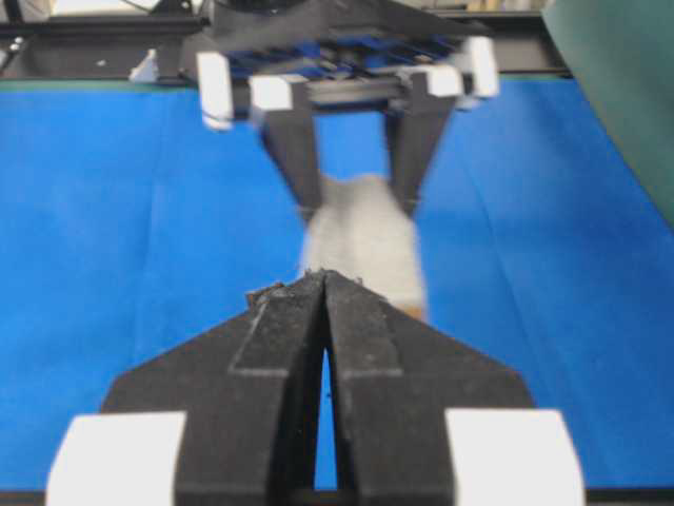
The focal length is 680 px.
The distance between the camera and pixel <129, 210> comes out to 579 mm.
The distance of pixel <103, 235> from pixel <142, 341> is about 125 mm.
The estimated depth of pixel <504, 260> from the camera is 544 mm.
The depth of pixel <535, 289> is 521 mm.
Pixel <647, 366> lies at roughly 467 mm from the camera.
Pixel <103, 235> appears at a camera distance of 554 mm.
The distance between the camera and pixel <142, 341> comes out to 471 mm.
